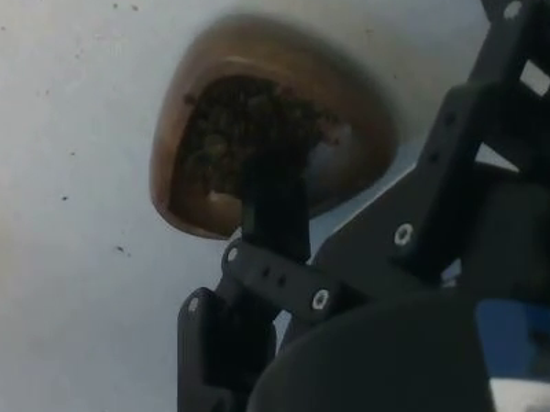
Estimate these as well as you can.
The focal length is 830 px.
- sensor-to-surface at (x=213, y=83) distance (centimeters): 25.5
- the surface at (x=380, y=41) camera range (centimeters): 26.6
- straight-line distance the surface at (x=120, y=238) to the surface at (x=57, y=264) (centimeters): 3.6
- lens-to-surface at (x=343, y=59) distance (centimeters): 27.3
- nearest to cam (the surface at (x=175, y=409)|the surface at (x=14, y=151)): surface at (x=14, y=151)
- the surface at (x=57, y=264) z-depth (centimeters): 36.3
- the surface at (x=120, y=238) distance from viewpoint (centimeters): 34.7
